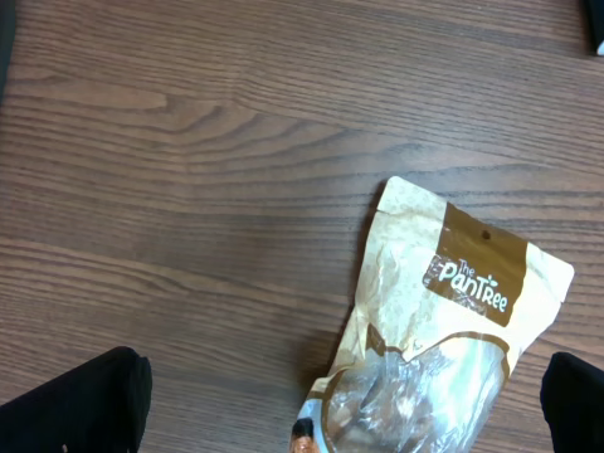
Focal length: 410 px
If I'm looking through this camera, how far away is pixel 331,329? 29.7 cm.
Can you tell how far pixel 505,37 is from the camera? 28.4 cm.
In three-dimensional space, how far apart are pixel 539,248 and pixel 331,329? 16.1 cm.
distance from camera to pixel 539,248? 28.0 cm.
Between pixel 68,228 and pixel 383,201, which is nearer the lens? Pixel 383,201.
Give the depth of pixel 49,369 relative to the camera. 31.7 cm.
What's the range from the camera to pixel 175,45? 30.7 cm.
